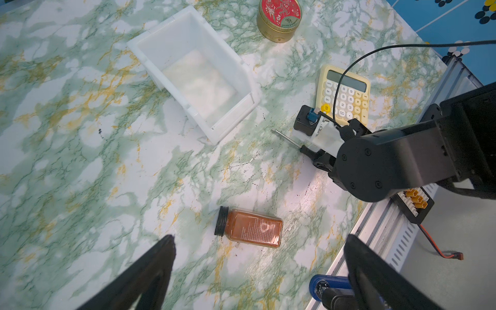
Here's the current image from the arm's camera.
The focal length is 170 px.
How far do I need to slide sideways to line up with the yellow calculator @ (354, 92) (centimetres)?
Right by 22.2 centimeters.
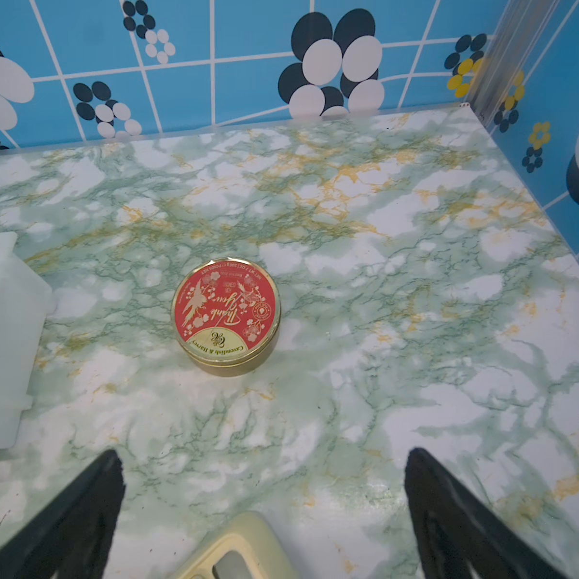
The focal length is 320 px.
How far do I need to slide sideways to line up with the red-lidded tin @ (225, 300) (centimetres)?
Left by 2.5 centimeters.
